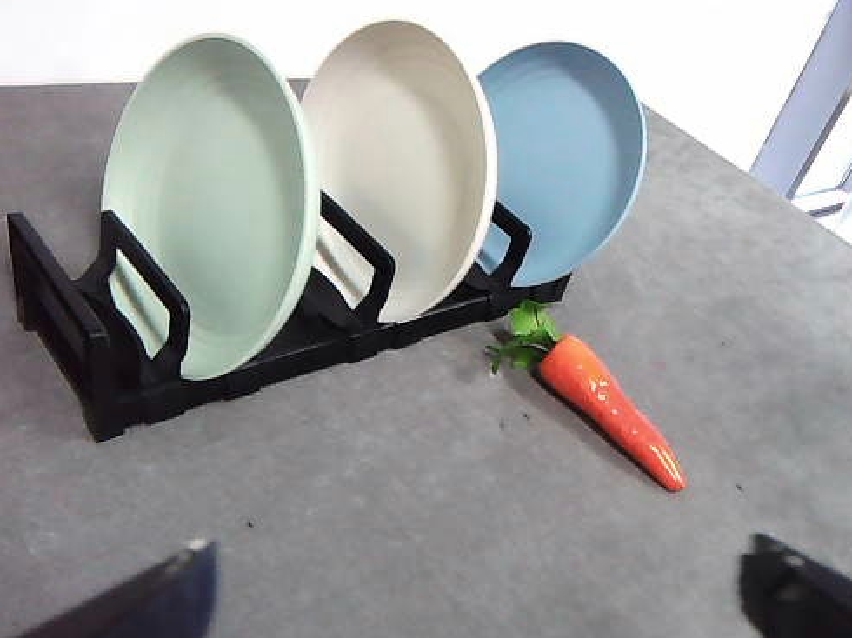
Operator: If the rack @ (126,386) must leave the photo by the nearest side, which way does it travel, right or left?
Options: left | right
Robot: left
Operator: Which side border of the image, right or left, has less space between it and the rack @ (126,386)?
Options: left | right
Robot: left
